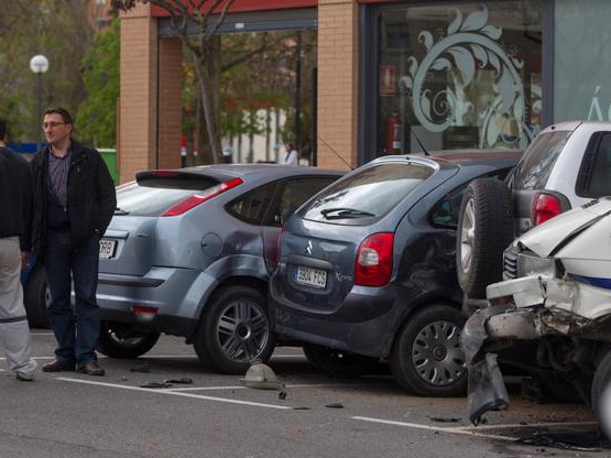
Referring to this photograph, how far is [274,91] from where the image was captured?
55348 mm

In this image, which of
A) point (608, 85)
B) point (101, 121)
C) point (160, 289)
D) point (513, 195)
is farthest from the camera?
point (101, 121)

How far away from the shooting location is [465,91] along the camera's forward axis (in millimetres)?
18665

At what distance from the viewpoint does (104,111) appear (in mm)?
46459

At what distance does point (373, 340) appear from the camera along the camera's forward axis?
950cm

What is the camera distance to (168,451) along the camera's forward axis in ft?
24.5

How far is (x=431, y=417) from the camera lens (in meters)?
8.80

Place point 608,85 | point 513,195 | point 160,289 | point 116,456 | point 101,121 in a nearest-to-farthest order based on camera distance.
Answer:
point 116,456
point 513,195
point 160,289
point 608,85
point 101,121

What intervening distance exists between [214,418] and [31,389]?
66.2 inches

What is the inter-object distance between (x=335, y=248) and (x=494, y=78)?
29.8 ft

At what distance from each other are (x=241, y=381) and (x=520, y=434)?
266cm

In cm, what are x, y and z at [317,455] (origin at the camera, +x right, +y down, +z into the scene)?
(6, 115, 747)

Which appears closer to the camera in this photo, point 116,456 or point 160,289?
point 116,456

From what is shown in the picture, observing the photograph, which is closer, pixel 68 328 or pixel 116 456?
pixel 116 456

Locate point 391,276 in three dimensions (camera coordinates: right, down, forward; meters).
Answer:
(0.56, 0.31, 9.51)

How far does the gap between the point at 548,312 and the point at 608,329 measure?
12.5 inches

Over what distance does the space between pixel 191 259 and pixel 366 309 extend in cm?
163

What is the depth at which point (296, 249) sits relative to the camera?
1023 cm

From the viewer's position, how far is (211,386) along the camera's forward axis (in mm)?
10065

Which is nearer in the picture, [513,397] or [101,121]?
[513,397]

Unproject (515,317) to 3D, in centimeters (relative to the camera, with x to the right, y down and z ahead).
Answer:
(112, 47, 783)

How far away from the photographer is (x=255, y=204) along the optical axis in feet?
36.0

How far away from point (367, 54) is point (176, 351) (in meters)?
7.83
